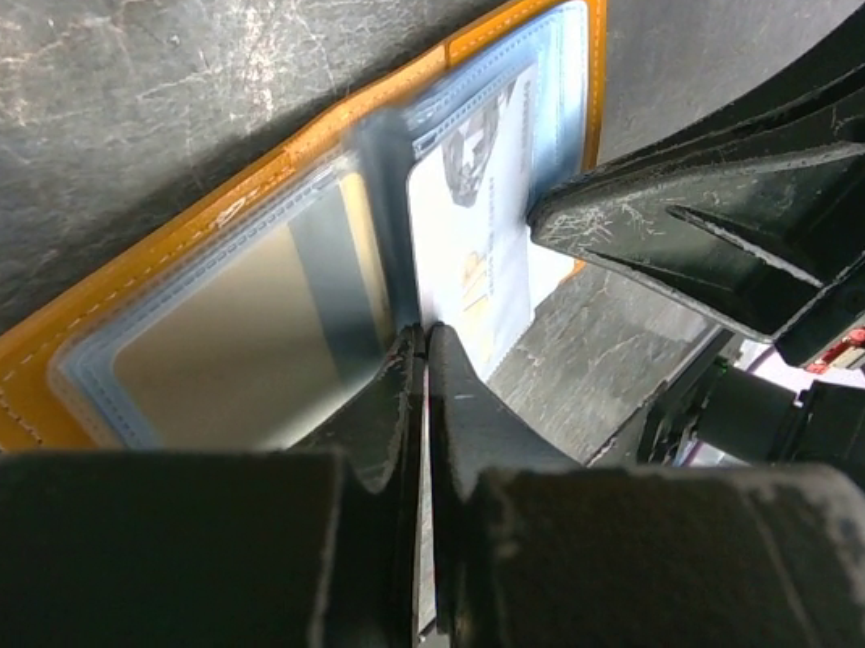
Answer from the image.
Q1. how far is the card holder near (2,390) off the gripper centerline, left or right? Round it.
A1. Left by 2 inches

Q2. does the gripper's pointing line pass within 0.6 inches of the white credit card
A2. No

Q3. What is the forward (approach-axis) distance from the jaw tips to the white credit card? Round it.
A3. About 1 inch

